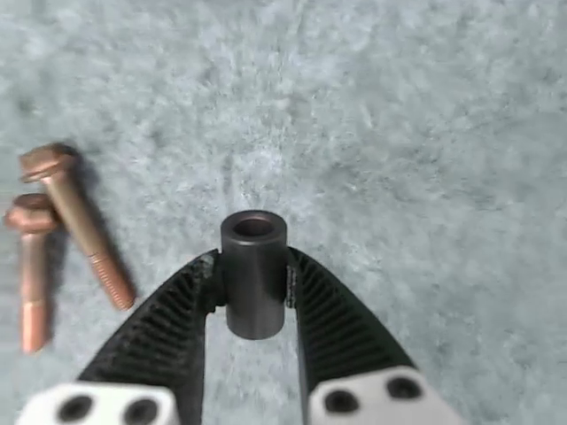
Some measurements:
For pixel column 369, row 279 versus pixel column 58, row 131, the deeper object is pixel column 369, row 279.
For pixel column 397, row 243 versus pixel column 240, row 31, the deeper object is pixel column 397, row 243.
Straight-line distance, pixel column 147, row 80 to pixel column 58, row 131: 4.0 cm.
